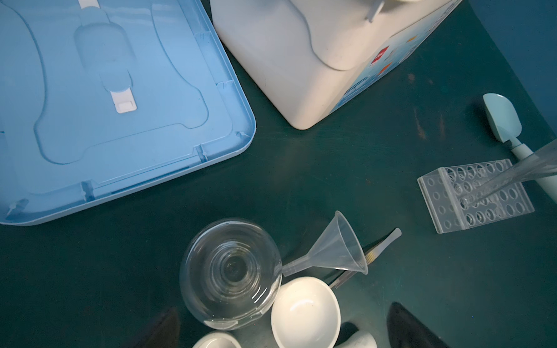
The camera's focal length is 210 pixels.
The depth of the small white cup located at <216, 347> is 0.156 m.
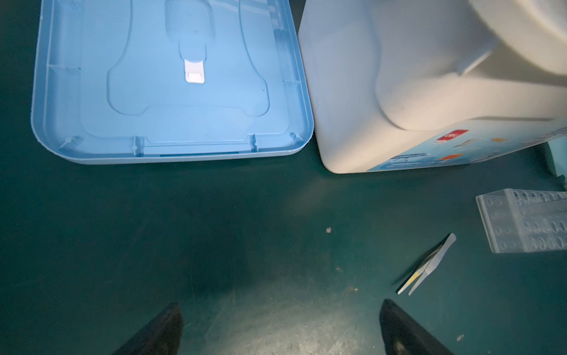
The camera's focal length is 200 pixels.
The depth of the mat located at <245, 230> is 0.187 m.
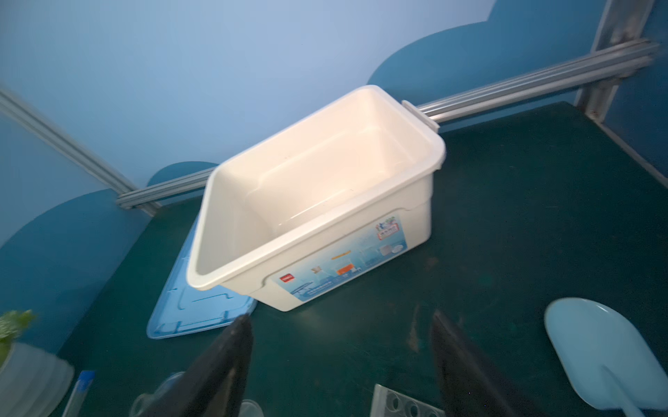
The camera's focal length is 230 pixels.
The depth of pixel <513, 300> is 0.287 m.
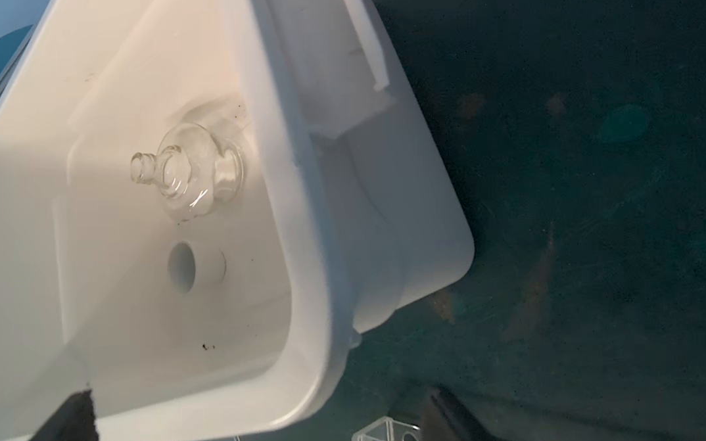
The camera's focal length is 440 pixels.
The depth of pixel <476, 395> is 0.273 m.
